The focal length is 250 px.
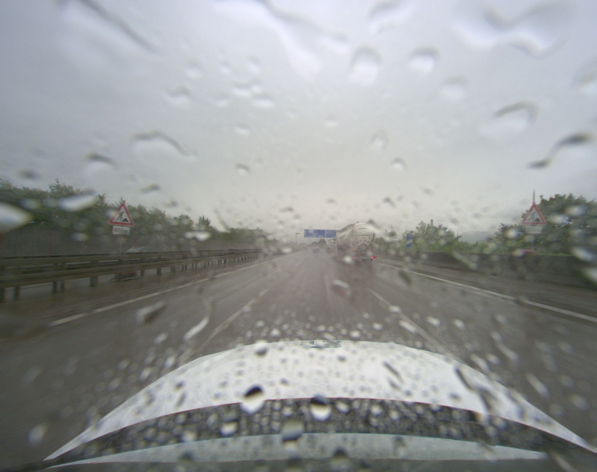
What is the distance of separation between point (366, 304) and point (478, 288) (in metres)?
12.6

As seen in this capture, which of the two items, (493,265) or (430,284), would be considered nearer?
(493,265)

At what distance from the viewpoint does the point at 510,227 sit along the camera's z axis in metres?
11.6

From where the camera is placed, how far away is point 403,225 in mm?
27748

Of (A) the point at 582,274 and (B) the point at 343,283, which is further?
(B) the point at 343,283

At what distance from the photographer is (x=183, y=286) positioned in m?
10.4

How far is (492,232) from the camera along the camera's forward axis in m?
12.1

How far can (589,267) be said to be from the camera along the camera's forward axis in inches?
386

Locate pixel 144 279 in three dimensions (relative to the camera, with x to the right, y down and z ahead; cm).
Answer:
(-696, 197, 1190)

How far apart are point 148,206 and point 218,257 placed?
29.8ft

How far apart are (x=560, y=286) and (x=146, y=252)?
56.3ft

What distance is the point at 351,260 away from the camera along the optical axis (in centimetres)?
2082

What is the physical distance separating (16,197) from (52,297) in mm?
31265

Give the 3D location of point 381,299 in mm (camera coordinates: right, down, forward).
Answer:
(2390, 1785, 6876)

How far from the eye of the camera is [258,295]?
808 cm

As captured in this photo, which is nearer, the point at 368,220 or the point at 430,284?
the point at 368,220

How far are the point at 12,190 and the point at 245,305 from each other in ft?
124

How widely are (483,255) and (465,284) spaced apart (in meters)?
4.11

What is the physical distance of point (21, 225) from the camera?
92.8ft

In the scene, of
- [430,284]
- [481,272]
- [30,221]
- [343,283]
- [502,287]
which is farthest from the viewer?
[30,221]

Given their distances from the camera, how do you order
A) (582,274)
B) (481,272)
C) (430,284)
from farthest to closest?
(430,284) → (481,272) → (582,274)

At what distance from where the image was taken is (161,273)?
39.4 ft

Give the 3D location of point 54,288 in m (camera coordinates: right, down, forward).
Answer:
(-7.93, 1.72, 8.75)
